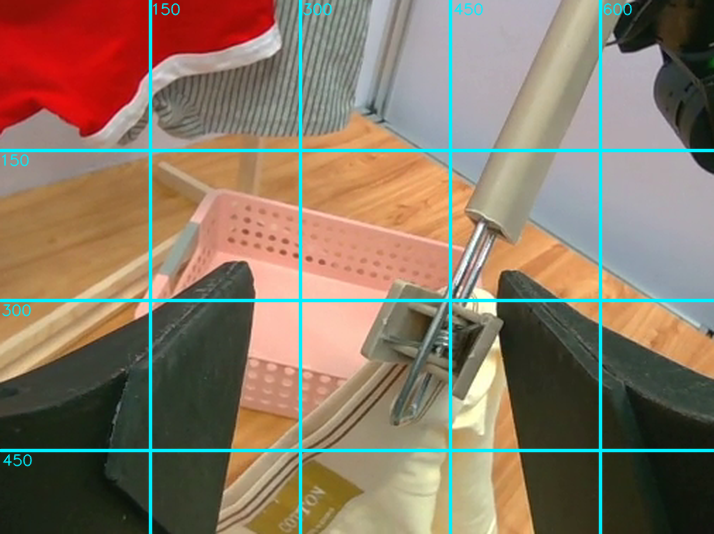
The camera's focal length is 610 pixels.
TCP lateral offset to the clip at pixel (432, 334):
right 1.5 centimeters
